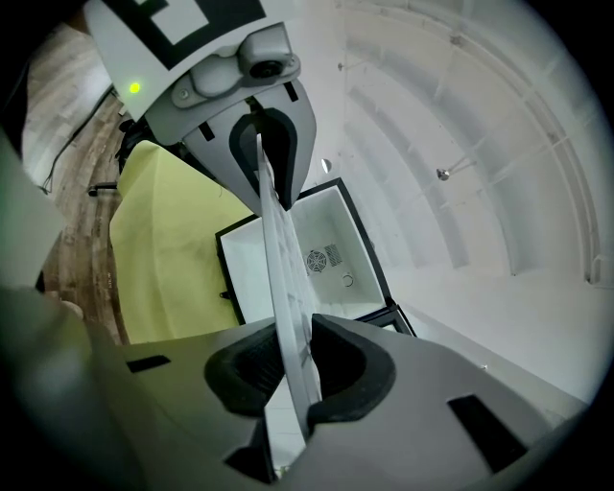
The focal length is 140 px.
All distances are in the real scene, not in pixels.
Straight-line distance, the spot at (330, 328) to the spot at (409, 221): 3.92 metres.
By my estimate, the spot at (409, 221) is 3.05 metres from the camera.
The spot at (174, 191) sits 0.36 metres from the camera.
